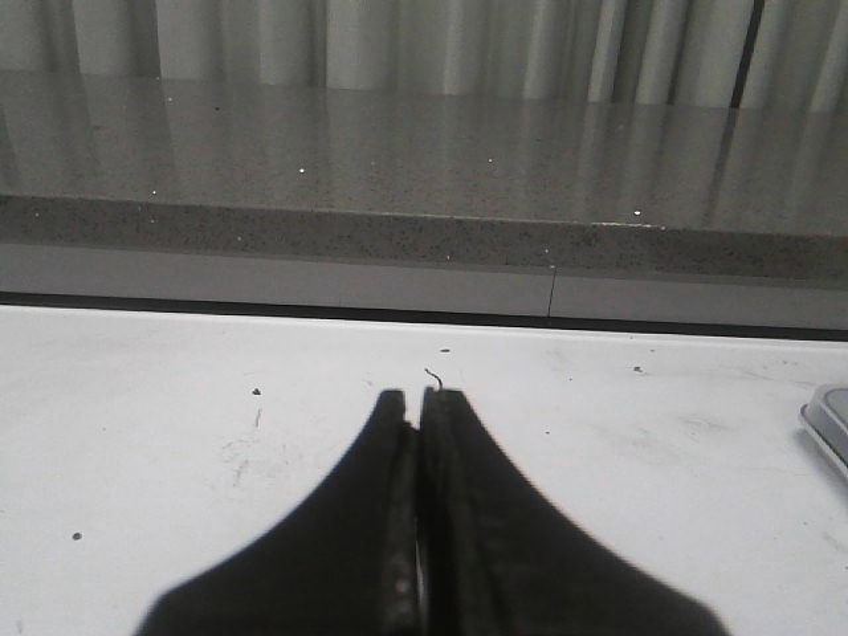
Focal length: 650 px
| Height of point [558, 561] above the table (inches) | 8 |
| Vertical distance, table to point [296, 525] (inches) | 8 |
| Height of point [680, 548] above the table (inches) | 0 |
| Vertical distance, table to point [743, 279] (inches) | 2 |
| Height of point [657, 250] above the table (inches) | 3 |
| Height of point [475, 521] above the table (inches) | 8 |
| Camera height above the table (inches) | 10 |
